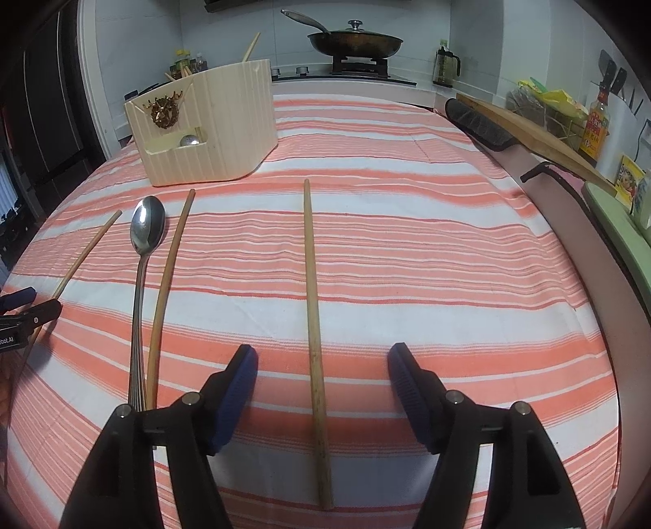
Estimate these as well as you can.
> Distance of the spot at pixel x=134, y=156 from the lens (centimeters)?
36.5 cm from the camera.
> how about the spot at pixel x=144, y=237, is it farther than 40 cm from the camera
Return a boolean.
False
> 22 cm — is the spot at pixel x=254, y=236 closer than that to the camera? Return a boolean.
True
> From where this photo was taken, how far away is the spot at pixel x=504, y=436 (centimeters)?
The depth is 5.2 cm.
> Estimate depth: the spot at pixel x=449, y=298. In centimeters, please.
13.6 cm or so.
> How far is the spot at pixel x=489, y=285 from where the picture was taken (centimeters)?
That's 14.0 cm.
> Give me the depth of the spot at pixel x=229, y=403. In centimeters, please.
Roughly 7.7 cm from the viewpoint.
